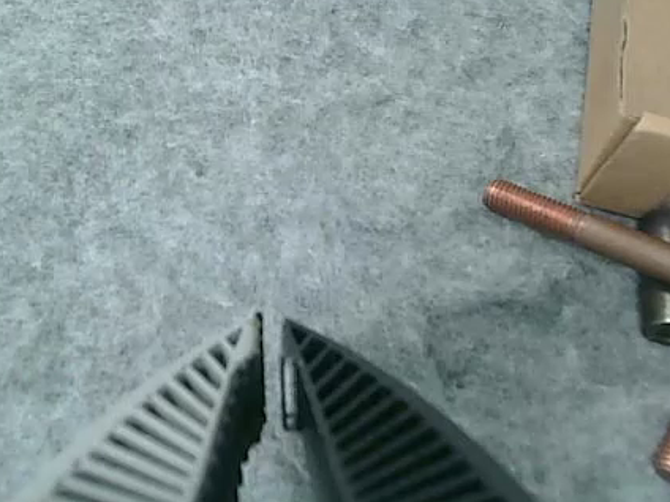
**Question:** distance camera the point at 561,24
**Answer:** It's roughly 236 mm from the lens.

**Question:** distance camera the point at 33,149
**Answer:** It's roughly 206 mm from the lens.

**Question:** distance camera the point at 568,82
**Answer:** It's roughly 228 mm from the lens.

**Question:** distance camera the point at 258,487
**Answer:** It's roughly 176 mm from the lens.

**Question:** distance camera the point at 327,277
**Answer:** It's roughly 197 mm from the lens.

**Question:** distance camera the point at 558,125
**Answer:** It's roughly 221 mm from the lens.

